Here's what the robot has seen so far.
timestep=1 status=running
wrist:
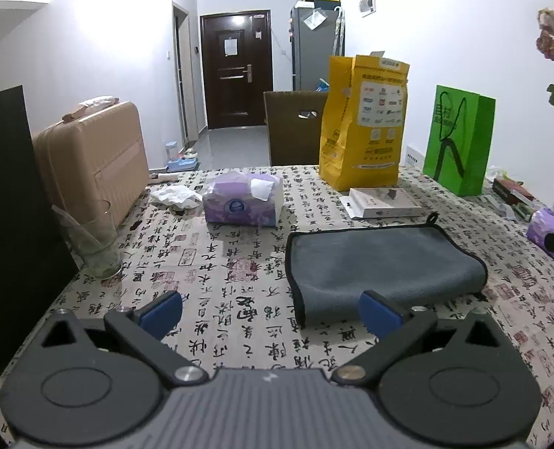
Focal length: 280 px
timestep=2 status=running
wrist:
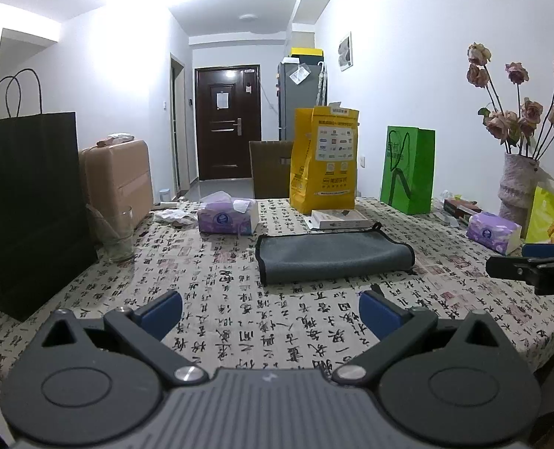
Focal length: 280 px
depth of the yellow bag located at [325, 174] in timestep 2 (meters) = 0.7
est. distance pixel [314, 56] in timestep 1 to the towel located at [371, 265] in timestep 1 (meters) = 3.0
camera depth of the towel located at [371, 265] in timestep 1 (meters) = 0.4
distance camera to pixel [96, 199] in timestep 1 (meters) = 0.4
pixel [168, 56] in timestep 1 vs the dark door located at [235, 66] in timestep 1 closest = pixel [168, 56] in timestep 1
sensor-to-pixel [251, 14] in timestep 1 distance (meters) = 3.6
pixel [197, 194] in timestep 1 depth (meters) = 0.6
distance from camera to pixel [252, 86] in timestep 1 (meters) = 4.2
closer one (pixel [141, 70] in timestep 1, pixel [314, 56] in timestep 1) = pixel [141, 70] in timestep 1
